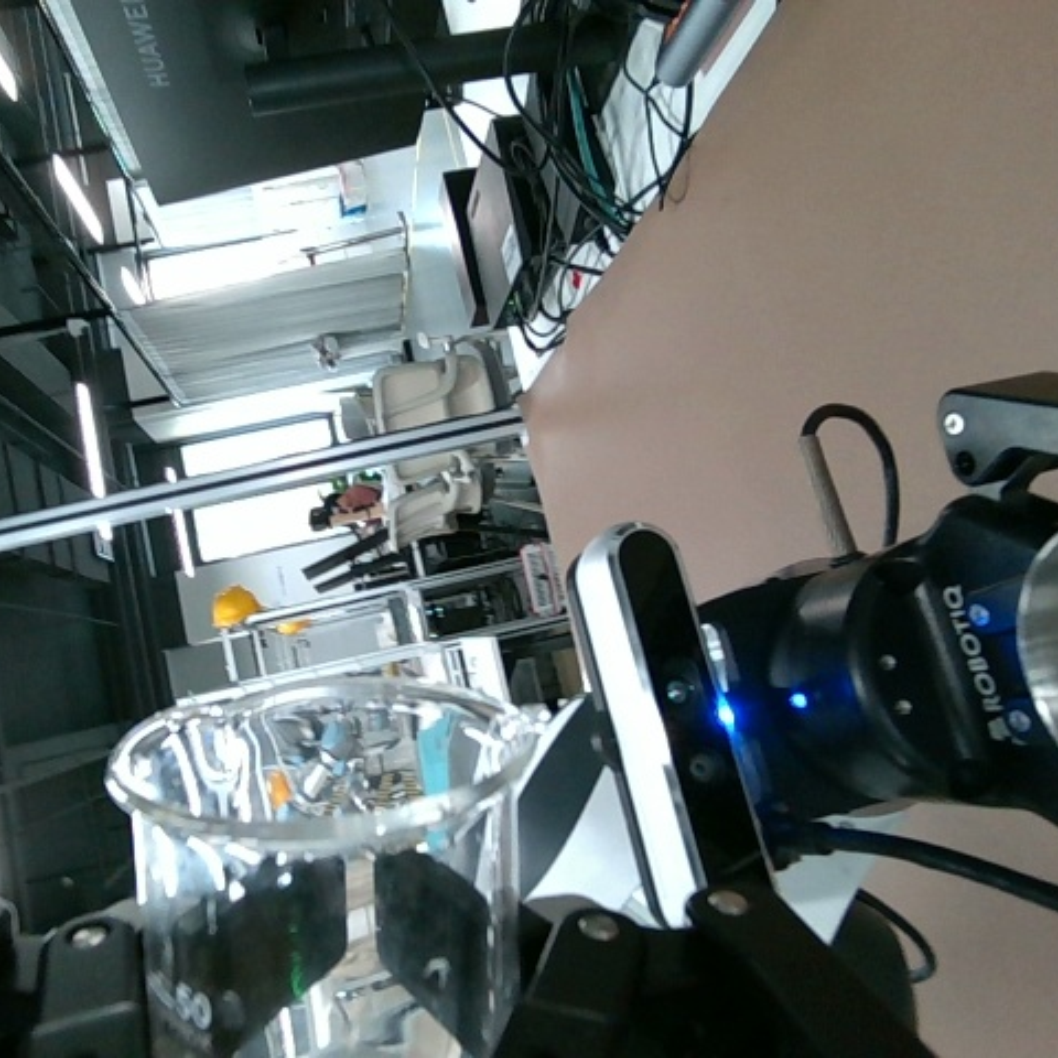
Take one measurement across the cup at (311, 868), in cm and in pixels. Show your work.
True span ≈ 4.5 cm
Opposite edges: (137, 868), (514, 868)
Apparent span = 514 - 137 = 377 px
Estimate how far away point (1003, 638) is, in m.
0.196
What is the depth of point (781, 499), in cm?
63.2
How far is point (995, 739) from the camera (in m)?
0.201
